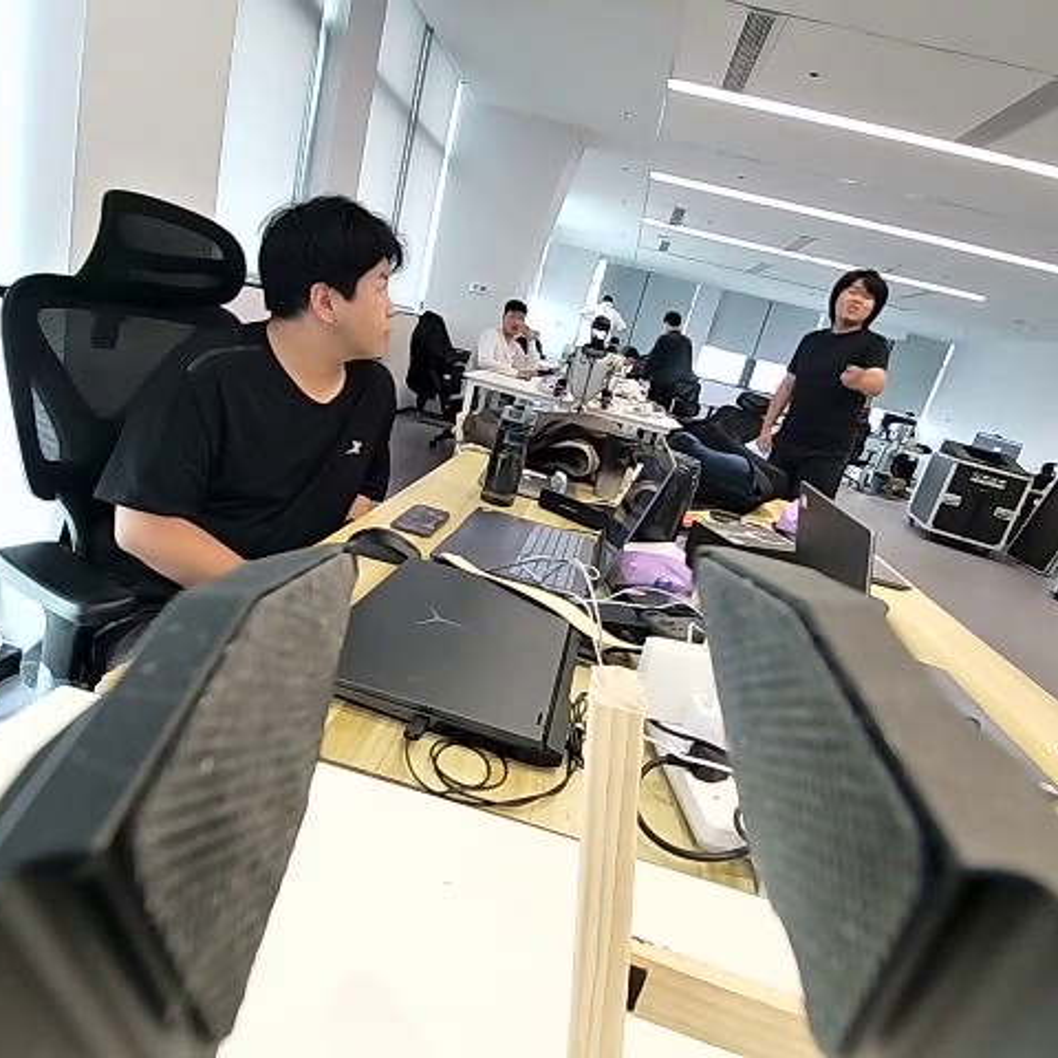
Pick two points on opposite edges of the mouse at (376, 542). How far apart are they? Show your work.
Real size: about 10.2 cm
Edges: (351, 536), (419, 553)
Size in the image = sqrt((419 - 351)^2 + (553 - 536)^2) = 70 px
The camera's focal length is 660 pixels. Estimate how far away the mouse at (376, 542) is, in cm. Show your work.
Distance from the camera = focal length * real size / size in the image = 660 * 10.2 / 70 = 96.2 cm
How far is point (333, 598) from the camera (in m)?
0.09
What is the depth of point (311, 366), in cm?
108.3
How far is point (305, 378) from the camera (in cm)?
108.8
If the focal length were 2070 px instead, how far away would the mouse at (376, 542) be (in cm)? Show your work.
Distance from the camera = focal length * real size / size in the image = 2070 * 10.2 / 70 = 301.6 cm
